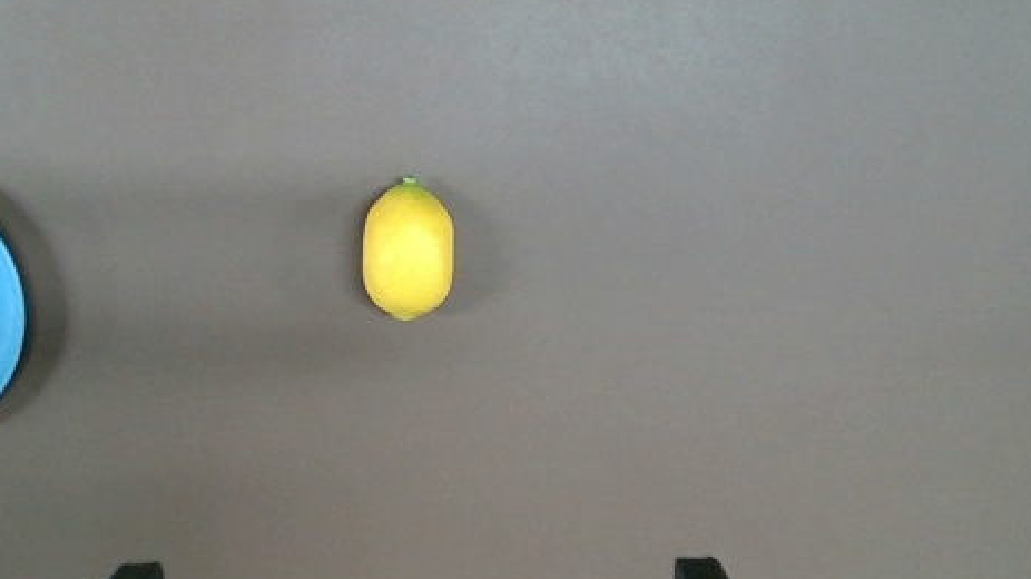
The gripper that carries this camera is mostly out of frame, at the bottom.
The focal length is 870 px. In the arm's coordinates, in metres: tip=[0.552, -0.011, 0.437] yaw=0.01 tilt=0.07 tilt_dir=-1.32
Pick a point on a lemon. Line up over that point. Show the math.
Lemon: at (408, 259)
Going straight down, the gripper lands at: (446, 242)
Error right in the picture ≈ -0.023 m
Error up in the picture ≈ -0.010 m
Picture right, in the arm's axes = (cos(yaw), sin(yaw)) = (cos(0.01), sin(0.01)) = (1.000, 0.010)
Picture up, in the arm's axes = (-sin(yaw), cos(yaw)) = (-0.010, 1.000)
Move = error right × picture right + error up × picture up = -0.023 × (1.000, 0.010) + (-0.010) × (-0.010, 1.000) = (-0.023, -0.010) m
New position = tip + move = (0.552, -0.011) + (-0.023, -0.010) = (0.529, -0.021) m
Length of the move = √((-0.023)² + (-0.010)²) = 0.025 m
Lined up before the move (within 0.02 m)? 0.025 ≥ 0.02, so no
